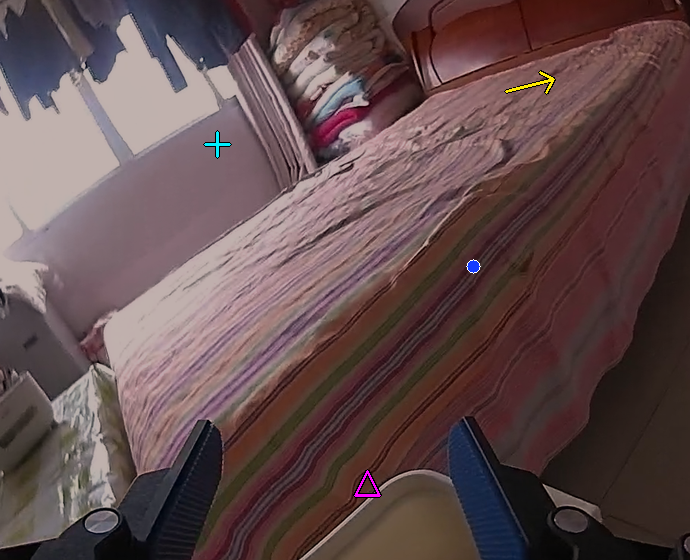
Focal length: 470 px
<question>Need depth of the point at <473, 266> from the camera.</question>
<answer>21.3 inches</answer>
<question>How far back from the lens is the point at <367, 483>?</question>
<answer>17.5 inches</answer>
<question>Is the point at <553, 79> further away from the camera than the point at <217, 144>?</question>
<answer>no</answer>
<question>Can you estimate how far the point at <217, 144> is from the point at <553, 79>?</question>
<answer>90.8 inches</answer>
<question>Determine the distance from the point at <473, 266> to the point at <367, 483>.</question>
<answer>10.9 inches</answer>
